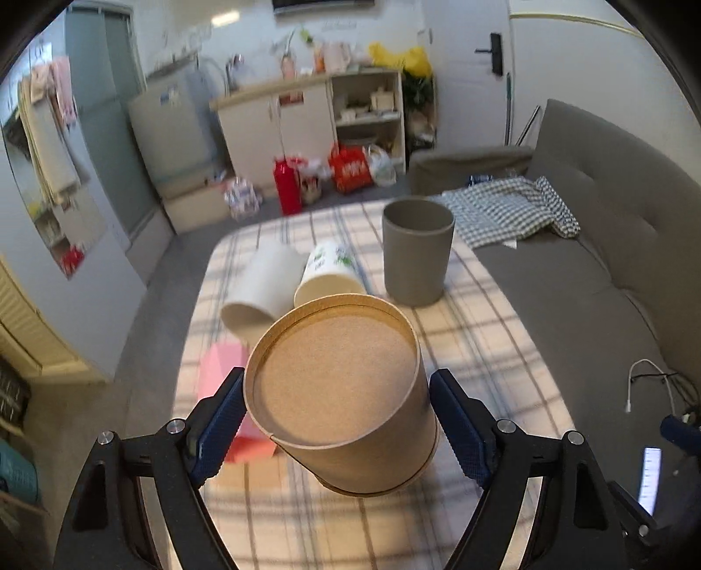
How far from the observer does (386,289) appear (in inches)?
11.97

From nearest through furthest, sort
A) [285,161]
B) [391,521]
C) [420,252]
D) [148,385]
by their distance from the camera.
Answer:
[391,521]
[420,252]
[148,385]
[285,161]

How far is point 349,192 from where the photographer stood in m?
1.658

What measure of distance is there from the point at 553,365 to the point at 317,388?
540mm

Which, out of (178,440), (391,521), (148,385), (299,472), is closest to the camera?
(178,440)

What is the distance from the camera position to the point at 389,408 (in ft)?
0.289

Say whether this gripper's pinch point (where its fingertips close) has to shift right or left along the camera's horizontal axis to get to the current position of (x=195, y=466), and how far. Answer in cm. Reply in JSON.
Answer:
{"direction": "left", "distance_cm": 4.1}

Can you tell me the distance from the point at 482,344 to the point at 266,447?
0.742 ft

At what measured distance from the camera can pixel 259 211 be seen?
1650mm

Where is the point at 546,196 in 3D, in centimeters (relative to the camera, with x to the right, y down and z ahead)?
(73.5, -36.9, 69.8)

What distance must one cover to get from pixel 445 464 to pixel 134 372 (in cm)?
121.3

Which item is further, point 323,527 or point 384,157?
point 384,157

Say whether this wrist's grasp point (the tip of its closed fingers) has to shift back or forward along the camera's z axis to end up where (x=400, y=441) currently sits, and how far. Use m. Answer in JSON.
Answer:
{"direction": "back", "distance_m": 0.042}

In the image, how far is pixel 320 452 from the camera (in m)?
0.077

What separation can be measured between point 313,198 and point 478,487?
1636 mm

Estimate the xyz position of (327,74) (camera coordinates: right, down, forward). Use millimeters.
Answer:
(-80, -1363, 1205)

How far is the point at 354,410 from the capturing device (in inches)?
3.57

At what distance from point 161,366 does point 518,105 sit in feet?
6.434

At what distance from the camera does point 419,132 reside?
5.714 feet

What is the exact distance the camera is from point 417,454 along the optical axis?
0.341 feet

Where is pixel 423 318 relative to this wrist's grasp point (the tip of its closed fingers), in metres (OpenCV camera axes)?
(0.089, -0.015, 0.151)

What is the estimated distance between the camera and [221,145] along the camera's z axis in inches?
58.86

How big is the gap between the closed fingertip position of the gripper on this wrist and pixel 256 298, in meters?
0.138

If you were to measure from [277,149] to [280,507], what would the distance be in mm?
1798

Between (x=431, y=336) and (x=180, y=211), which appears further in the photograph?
(x=180, y=211)

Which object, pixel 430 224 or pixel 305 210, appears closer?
pixel 430 224

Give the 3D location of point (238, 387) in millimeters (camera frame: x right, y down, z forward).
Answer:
(-41, 35, 97)
